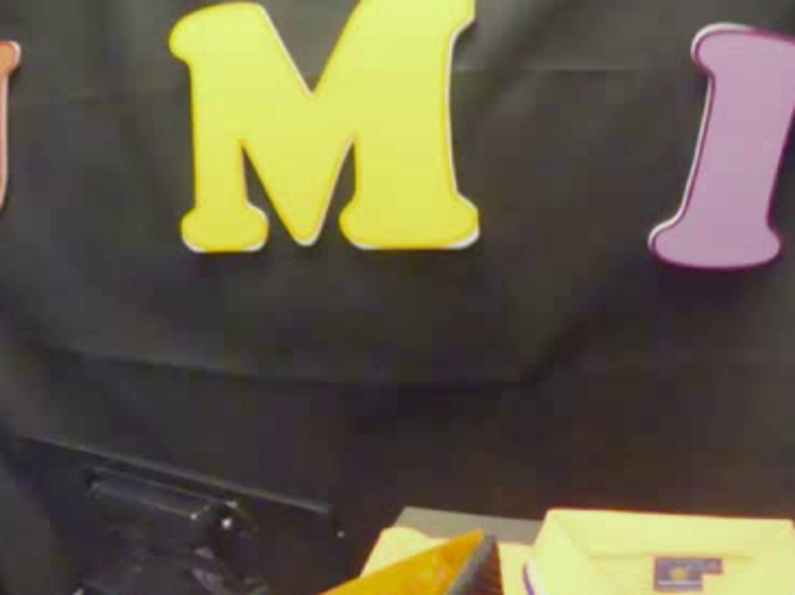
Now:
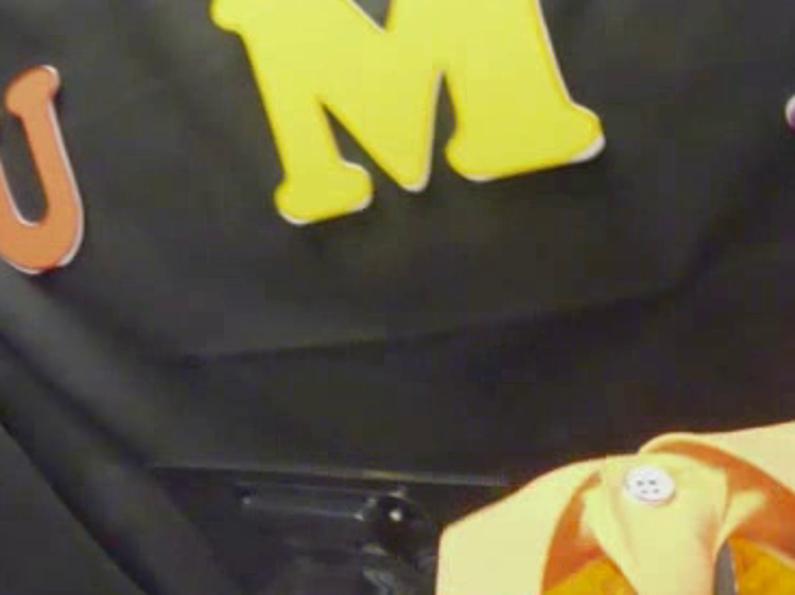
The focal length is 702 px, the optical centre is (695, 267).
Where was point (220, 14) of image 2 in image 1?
[175, 41]
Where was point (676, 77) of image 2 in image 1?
[557, 187]
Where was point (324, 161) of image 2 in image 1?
[232, 199]
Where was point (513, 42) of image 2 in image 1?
[419, 129]
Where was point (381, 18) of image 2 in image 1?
[311, 81]
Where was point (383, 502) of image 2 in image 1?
[218, 509]
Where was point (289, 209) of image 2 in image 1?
[191, 235]
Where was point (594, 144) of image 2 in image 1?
[469, 235]
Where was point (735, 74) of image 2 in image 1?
[610, 194]
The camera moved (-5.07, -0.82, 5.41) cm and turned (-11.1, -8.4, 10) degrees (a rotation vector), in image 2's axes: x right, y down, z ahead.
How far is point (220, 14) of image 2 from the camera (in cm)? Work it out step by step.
In image 1: (175, 41)
Lens distortion: too large to triangulate
Depth ≈ 55.9 cm
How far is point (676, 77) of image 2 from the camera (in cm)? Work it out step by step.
In image 1: (557, 187)
Lens distortion: too large to triangulate
Depth ≈ 62.5 cm
